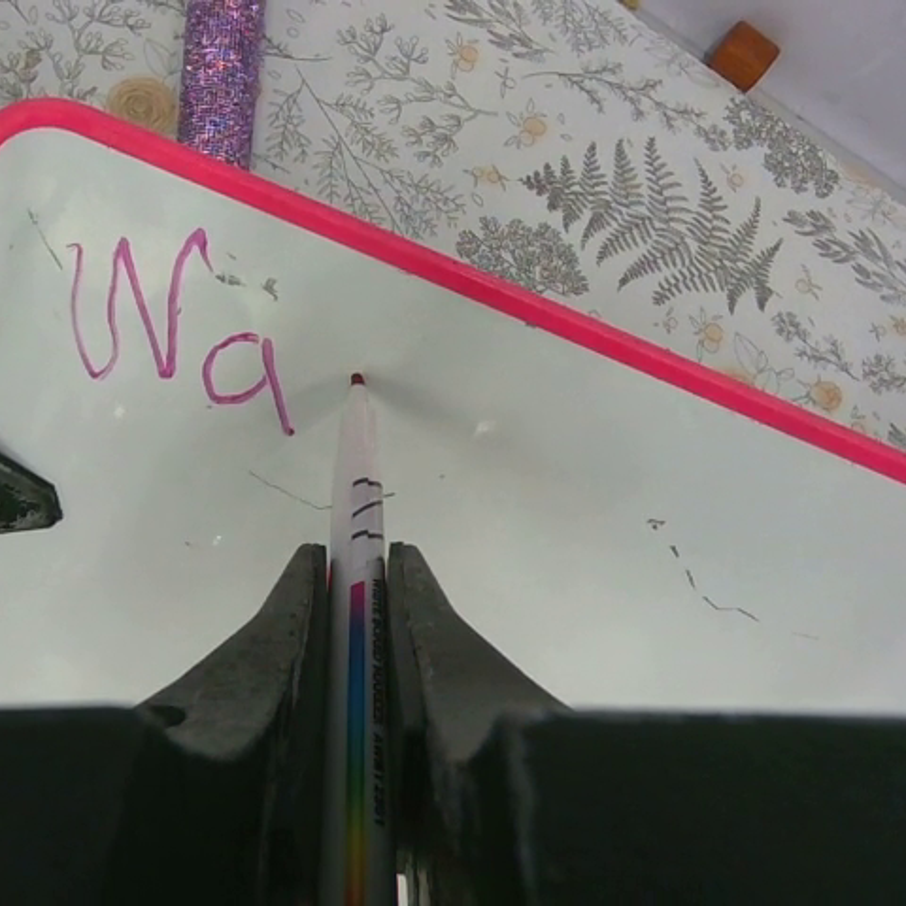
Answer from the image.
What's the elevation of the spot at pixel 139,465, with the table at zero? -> roughly 17.6 cm
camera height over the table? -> roughly 39.8 cm
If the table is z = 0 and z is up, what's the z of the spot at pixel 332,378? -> roughly 21.0 cm
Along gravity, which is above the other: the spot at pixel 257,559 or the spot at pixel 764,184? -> the spot at pixel 257,559
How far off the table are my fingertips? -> roughly 25.0 cm
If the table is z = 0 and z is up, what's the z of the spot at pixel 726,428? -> roughly 23.0 cm
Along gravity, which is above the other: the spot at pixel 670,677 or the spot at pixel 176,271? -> the spot at pixel 176,271
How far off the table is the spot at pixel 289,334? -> roughly 21.5 cm
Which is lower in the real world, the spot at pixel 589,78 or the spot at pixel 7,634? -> the spot at pixel 589,78
